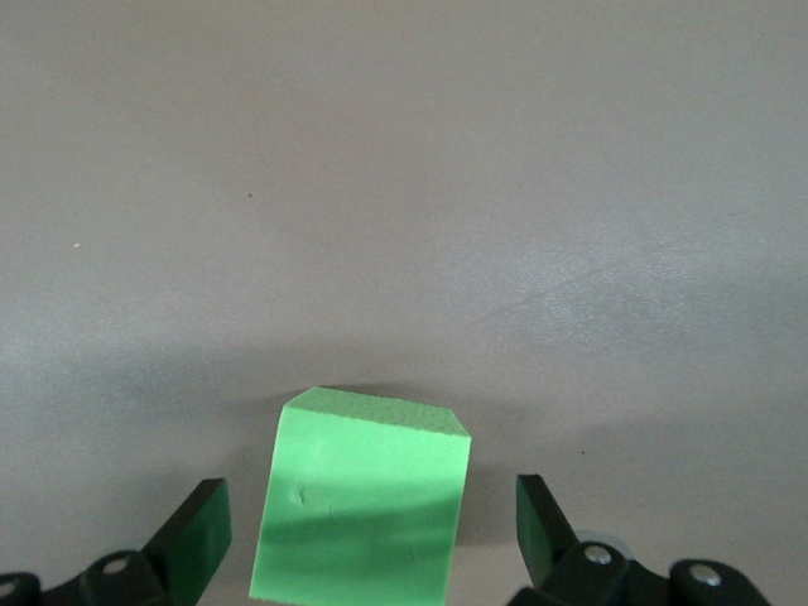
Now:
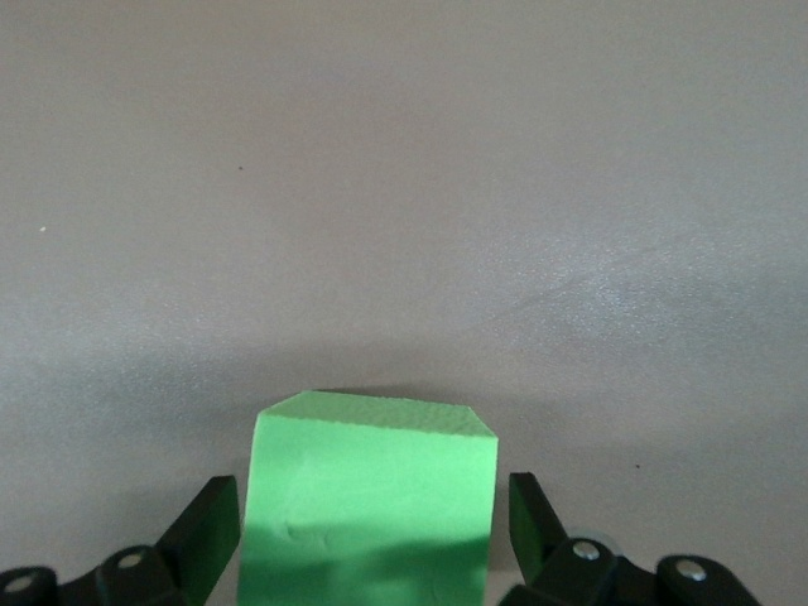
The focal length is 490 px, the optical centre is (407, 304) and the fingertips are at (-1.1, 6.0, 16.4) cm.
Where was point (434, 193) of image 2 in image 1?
[416, 220]
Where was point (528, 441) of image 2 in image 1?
[492, 431]
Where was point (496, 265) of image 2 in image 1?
[468, 282]
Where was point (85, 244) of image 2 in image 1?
[112, 258]
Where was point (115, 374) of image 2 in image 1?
[140, 372]
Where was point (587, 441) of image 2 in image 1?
[542, 431]
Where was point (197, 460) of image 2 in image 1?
[211, 446]
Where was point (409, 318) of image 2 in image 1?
[394, 327]
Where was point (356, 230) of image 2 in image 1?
[349, 250]
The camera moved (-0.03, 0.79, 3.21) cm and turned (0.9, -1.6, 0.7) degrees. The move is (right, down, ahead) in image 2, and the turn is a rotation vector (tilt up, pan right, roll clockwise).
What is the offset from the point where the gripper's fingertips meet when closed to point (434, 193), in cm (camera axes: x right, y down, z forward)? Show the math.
In image 1: (416, 220)
Lens distortion: small
Corrected for the turn = (416, 220) rotated by (-0.9, 1.6, -0.7) degrees = (429, 228)
Parallax in y = 228 - 193 = 35 px
Pixels from centre = 228 - 304 = -76 px
Depth = (focal length * move down - pixels from centre * move ahead) / parallax = (490 * 0.79 - (-76) * 3.21) / 35 = (387.1 - (-243.96)) / 35 = 631.06 / 35 = 18.0 cm
Right of the camera = (x - centre x) * depth / focal length = (434 - 407) * 18.0 / 490 = 1.0 cm
Down from the camera = (y - centre y) * depth / focal length = (193 - 304) * 18.0 / 490 = -4.1 cm
From the fingertips = (right, down, depth) - fingertips = (1.0, -4.1, 18.0) - (-1.1, 6.0, 16.4) = (2.1, -10.1, 1.6) cm
Between the fingers? no
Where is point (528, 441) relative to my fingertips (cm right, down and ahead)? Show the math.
In image 1: (492, 431)
Lens distortion: small
Corrected for the turn = (492, 431) rotated by (-0.9, 1.6, -0.7) degrees = (508, 439)
Parallax in x = 508 - 528 = -20 px
Pixels from centre = 508 - 407 = 101 px
Depth = (focal length * move right - pixels from centre * move ahead) / parallax = (490 * (-0.03) - 101 * 3.21) / (-20) = (-14.7 - 324.21) / (-20) = -338.91 / (-20) = 16.9 cm
Right of the camera = (x - centre x) * depth / focal length = (528 - 407) * 16.9 / 490 = 4.2 cm
Down from the camera = (y - centre y) * depth / focal length = (441 - 304) * 16.9 / 490 = 4.7 cm
From the fingertips = (right, down, depth) - fingertips = (4.2, 4.7, 16.9) - (-1.1, 6.0, 16.4) = (5.3, -1.3, 0.5) cm
Between the fingers? no
